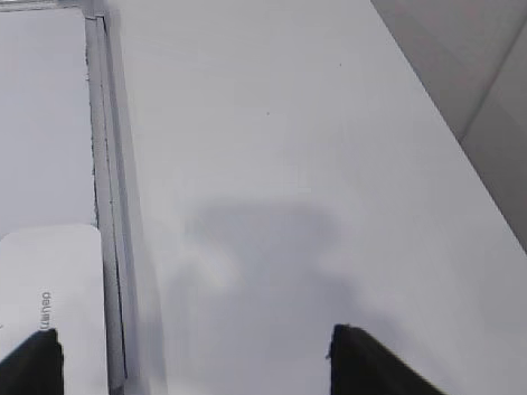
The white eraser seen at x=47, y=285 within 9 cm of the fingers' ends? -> no
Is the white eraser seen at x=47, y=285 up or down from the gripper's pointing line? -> down
